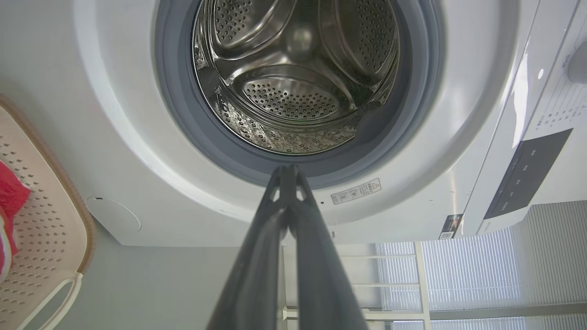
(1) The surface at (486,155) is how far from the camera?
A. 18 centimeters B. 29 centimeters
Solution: B
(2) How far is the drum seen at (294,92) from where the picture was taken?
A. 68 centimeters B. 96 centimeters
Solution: A
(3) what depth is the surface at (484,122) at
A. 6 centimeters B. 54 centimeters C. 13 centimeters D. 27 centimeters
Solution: D
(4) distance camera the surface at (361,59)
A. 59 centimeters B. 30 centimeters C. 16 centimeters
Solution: A
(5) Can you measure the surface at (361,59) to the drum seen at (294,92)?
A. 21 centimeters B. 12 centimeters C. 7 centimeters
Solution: A
